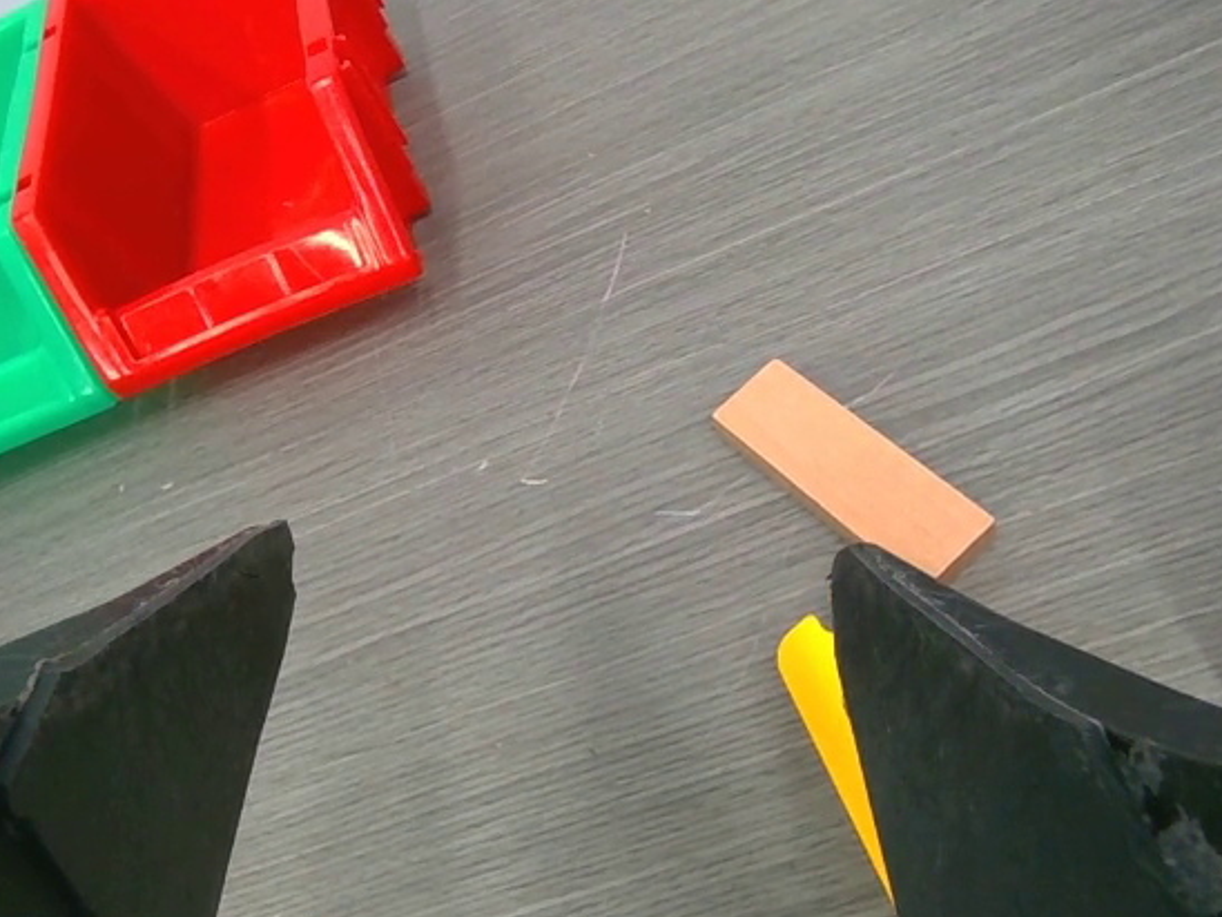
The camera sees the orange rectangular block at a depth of 9.6 inches.
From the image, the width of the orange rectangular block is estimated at 1.0 inches.
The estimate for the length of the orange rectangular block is 3.0 inches.
